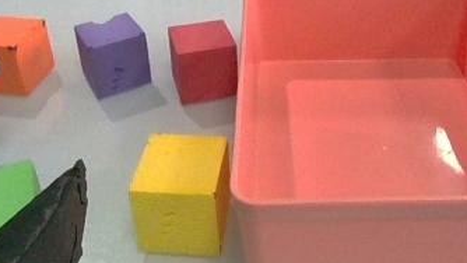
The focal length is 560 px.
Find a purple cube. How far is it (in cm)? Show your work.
Pixel: (113, 51)
Edge pixels: (106, 22), (123, 91)
Apparent size = √((123 − 106)² + (91 − 22)²) = 71 px
True size ≈ 7.5 cm
Distance = focal length × true size / apparent size = 560 × 7.5 / 71 = 59.2 cm
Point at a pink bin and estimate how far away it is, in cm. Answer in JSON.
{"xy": [406, 114], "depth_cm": 54.3}
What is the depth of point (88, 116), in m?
0.557
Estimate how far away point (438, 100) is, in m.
0.559
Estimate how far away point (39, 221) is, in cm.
8.3
